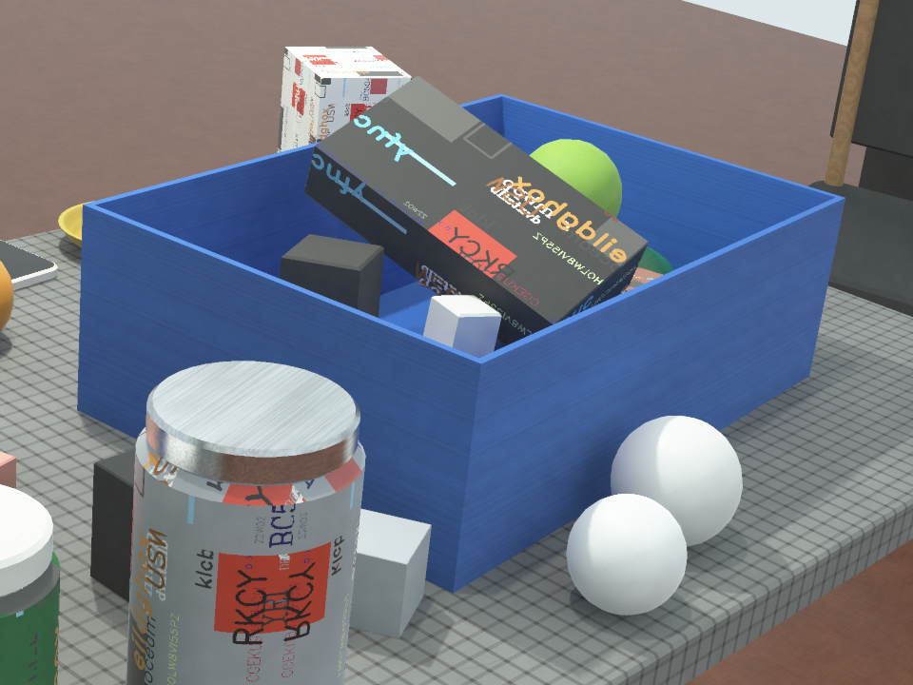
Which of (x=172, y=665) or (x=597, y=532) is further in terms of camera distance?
(x=597, y=532)

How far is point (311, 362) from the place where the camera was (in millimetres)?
870

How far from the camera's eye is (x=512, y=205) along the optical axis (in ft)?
3.21

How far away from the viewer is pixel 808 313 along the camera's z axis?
1107 millimetres

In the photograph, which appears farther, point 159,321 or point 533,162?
point 533,162

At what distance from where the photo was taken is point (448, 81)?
478.0cm

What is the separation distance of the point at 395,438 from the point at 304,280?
0.12 m

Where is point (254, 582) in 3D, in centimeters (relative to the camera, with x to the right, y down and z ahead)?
(-7.4, 8.8, 65.8)

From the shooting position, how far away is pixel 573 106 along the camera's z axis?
4.69m

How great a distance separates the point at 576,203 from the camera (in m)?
0.99

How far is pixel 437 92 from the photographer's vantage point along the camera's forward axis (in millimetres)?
1023

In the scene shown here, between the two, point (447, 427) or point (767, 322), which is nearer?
point (447, 427)

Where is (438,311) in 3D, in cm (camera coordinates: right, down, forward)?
(-0.9, -1.6, 93.6)

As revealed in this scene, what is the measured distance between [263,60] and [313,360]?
400.3cm

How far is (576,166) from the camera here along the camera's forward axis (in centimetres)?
106.0

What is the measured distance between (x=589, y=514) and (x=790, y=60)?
15.670ft

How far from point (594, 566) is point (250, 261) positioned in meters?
0.34
